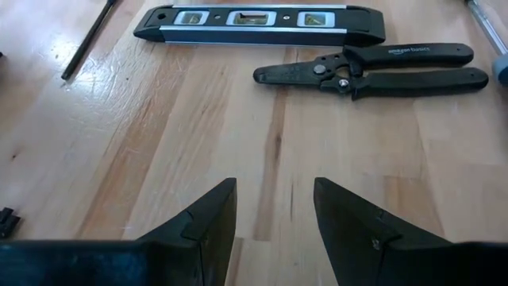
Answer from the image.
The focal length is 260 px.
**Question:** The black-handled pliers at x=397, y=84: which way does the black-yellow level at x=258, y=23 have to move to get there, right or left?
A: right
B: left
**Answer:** A

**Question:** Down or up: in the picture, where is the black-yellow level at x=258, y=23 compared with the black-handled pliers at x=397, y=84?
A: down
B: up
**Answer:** B

